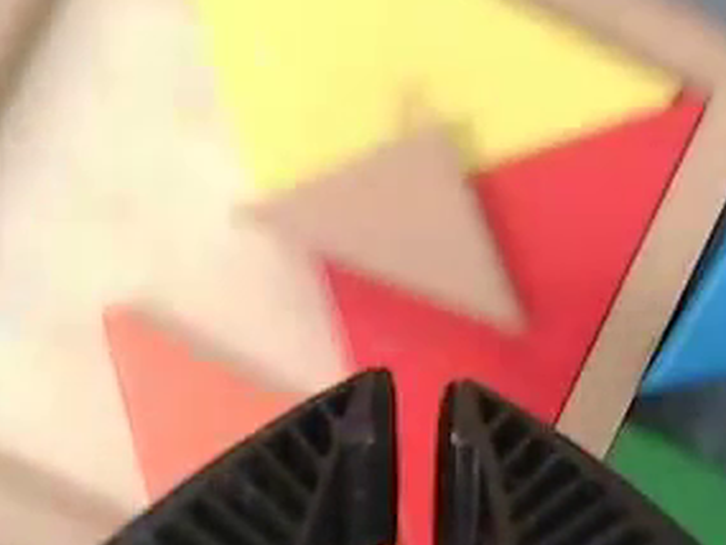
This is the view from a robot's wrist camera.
From this vantage point, how far off is the seated yellow triangle located at (332, 24)?
A. 4.6 cm
B. 9.2 cm
C. 36.7 cm
D. 18.4 cm
Answer: D
Calculate the distance from the surface at (154, 21) to the seated yellow triangle located at (332, 24).
A. 2.9 cm
B. 4.7 cm
Answer: A
Quick one: depth of the surface at (342, 179)?
A. 41.0 cm
B. 12.3 cm
C. 18.3 cm
D. 27.4 cm
Answer: C
Checking: how far is the surface at (14, 449) from the surface at (661, 375)?
A. 17.5 cm
B. 10.3 cm
C. 29.7 cm
Answer: B
Could you tell me how far apart the surface at (342, 179) and the surface at (118, 141) really are?
A. 3.7 cm
B. 0.8 cm
C. 1.7 cm
D. 8.1 cm
Answer: A
Could you estimate how far the surface at (447, 29) is from the camera?
A. 37.2 cm
B. 18.4 cm
Answer: B
Tell me how far into the scene the surface at (661, 375) sits, measured from the camera.
A. 18.5 cm
B. 9.6 cm
C. 35.7 cm
D. 5.0 cm
Answer: A
